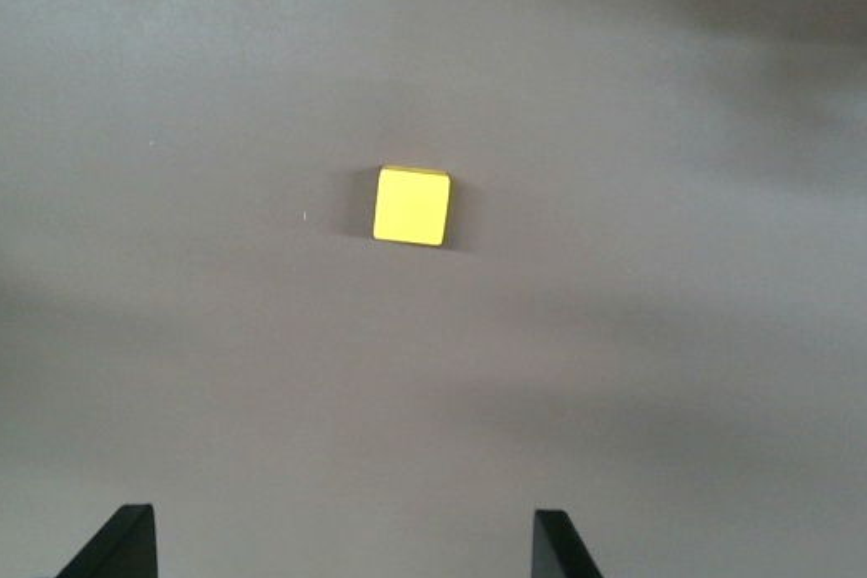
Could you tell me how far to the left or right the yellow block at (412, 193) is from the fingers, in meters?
Should be 0.028 m to the right.
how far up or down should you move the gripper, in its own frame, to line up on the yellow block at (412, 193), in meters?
Move 0.095 m up.
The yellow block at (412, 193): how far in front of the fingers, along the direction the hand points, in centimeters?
Around 30.4 cm forward.
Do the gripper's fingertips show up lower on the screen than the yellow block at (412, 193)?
Yes.
